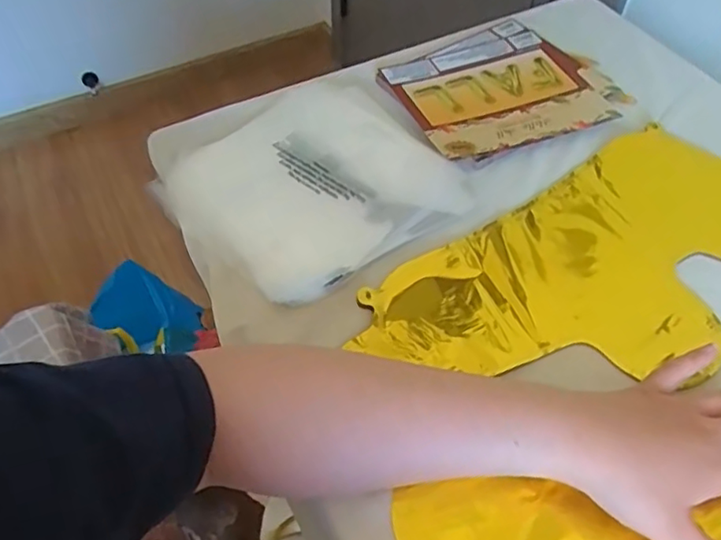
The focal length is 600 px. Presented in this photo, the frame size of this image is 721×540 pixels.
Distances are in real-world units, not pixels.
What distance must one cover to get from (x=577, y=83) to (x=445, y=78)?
138 mm

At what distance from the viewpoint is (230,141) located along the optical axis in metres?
0.582

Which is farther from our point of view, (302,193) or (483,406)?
(302,193)

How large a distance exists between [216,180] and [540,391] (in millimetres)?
339

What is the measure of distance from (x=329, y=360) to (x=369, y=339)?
2.98 inches

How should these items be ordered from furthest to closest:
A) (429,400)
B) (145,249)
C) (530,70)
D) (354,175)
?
1. (145,249)
2. (530,70)
3. (354,175)
4. (429,400)

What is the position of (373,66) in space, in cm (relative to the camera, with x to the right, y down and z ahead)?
(1.4, -22.8, 66.7)

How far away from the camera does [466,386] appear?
1.246 feet

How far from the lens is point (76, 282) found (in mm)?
1615

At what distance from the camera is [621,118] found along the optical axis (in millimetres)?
605

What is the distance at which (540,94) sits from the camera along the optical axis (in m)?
0.627

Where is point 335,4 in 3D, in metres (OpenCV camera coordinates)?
(-0.084, -0.876, 1.960)

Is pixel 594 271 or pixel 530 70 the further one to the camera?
pixel 530 70

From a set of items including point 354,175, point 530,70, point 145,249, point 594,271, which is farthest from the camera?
point 145,249

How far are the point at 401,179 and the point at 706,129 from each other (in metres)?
0.331

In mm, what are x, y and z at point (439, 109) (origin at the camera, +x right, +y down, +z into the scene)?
(79, -161, 603)

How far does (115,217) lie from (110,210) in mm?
22

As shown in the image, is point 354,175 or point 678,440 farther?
point 354,175

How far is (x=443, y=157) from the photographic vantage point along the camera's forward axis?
56.0 cm

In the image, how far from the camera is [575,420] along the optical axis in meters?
0.370

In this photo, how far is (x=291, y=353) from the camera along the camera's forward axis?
1.247 ft

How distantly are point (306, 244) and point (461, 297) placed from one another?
0.448ft

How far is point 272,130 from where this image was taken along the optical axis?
592mm
